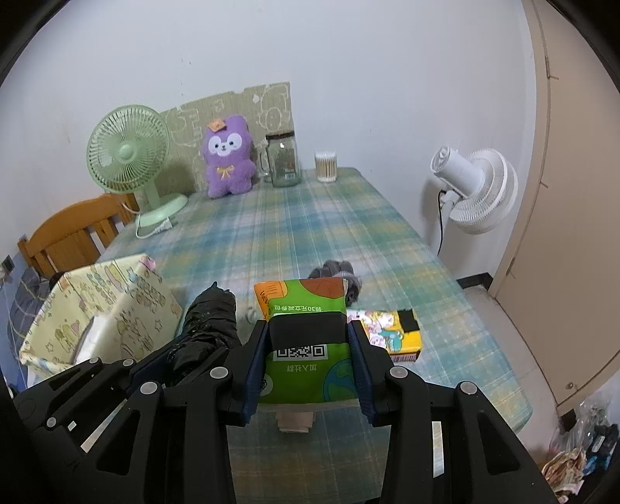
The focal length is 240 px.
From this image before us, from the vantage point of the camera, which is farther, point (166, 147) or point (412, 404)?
point (166, 147)

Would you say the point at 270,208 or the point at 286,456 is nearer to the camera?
the point at 286,456

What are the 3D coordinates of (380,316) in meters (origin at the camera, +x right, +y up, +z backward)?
(0.070, -0.048, -0.219)

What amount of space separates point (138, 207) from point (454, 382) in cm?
90.1

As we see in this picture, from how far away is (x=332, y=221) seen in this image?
1.351 feet

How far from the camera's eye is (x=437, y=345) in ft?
0.686

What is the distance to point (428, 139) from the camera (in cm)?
62.7

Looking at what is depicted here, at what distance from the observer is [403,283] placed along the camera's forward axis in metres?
0.282

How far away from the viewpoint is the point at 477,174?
51.4cm

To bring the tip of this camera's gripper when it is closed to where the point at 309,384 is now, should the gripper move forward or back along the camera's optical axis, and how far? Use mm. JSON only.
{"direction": "back", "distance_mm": 39}

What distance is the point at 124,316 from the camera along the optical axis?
16.3cm

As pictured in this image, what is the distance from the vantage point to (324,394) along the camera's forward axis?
8.9 cm

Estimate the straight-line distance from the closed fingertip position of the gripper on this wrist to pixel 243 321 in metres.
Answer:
0.154

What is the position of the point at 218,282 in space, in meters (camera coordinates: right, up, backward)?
(-0.125, -0.022, -0.318)

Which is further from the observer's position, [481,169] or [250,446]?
[481,169]

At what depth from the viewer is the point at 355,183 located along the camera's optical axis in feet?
1.826

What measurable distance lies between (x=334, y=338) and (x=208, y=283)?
26.5cm

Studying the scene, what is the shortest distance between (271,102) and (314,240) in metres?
0.445

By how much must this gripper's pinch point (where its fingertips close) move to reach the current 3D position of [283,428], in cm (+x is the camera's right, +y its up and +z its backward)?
(-2.0, -8.8, -2.4)

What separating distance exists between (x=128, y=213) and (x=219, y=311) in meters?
0.714

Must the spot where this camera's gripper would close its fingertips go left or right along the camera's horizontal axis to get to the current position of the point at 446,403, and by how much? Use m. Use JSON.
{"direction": "right", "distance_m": 0.046}

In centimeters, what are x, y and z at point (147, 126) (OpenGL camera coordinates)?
(-35.2, 30.8, -36.9)

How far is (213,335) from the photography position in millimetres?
141

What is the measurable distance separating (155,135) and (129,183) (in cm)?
12.4

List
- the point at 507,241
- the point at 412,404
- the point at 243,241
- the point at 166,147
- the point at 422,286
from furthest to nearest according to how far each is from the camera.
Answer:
1. the point at 507,241
2. the point at 166,147
3. the point at 243,241
4. the point at 422,286
5. the point at 412,404

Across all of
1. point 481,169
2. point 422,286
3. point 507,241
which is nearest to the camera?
point 422,286

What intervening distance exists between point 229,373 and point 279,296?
0.166 feet
